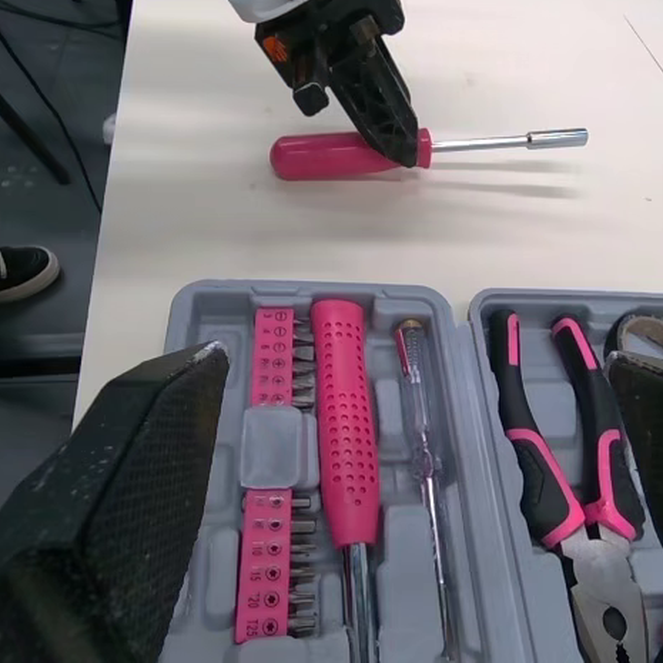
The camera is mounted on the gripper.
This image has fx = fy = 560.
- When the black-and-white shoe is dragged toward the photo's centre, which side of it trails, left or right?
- Left
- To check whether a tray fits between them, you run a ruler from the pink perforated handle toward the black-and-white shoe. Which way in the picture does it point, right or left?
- Left
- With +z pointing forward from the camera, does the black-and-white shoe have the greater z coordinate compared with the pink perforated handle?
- Yes
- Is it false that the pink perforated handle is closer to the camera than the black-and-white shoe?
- No
